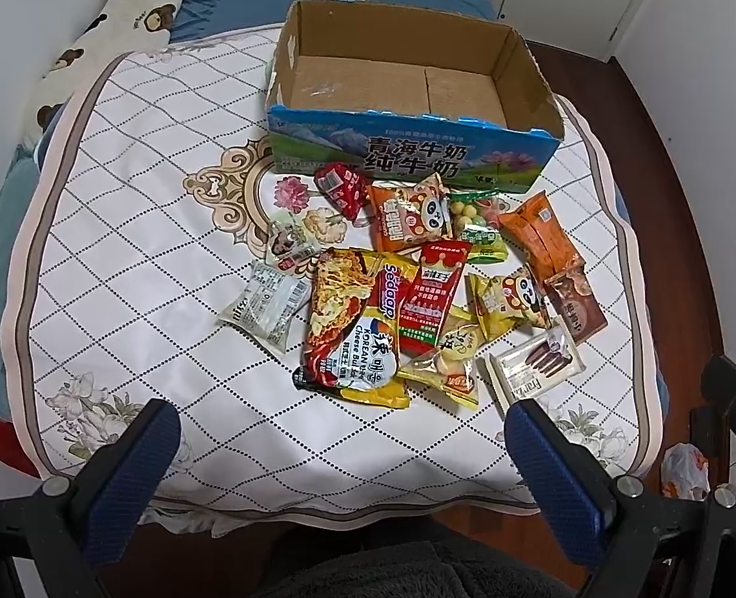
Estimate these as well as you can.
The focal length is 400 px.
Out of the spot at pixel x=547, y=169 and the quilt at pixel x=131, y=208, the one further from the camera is the spot at pixel x=547, y=169.
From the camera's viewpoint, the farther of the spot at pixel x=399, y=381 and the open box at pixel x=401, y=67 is the open box at pixel x=401, y=67.
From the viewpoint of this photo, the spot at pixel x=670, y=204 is 59.1 inches away.
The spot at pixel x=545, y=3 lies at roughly 59.8 inches from the camera.
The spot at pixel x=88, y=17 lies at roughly 34.4 inches from the camera.
